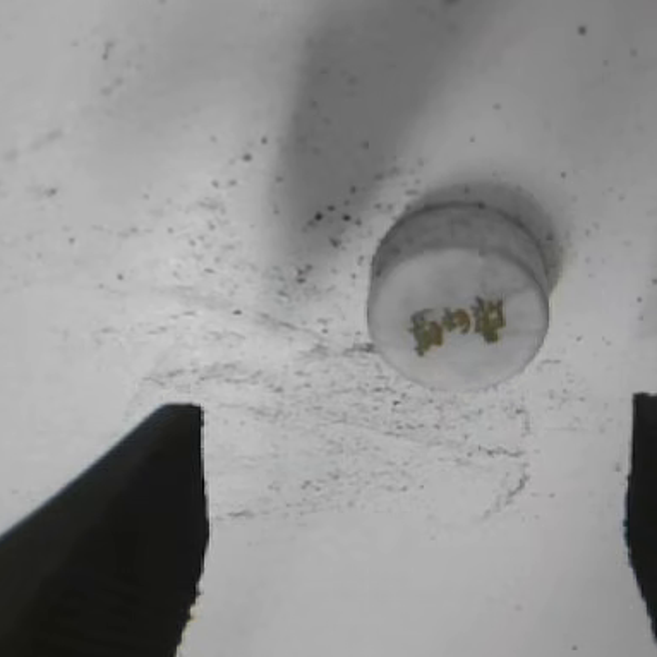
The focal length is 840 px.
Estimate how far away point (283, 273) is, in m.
0.141
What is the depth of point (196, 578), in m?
0.116
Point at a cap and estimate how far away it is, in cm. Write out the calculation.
Position in the image: (458, 294)
Edge pixels: (452, 389), (467, 201)
Span in the image = √((467 − 452)² + (389 − 201)²) = 189 px
True span ≈ 3.1 cm
Depth = focal length × true span ÷ span in the image = 840 × 3.1 ÷ 189 = 13.8 cm
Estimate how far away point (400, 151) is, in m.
0.127
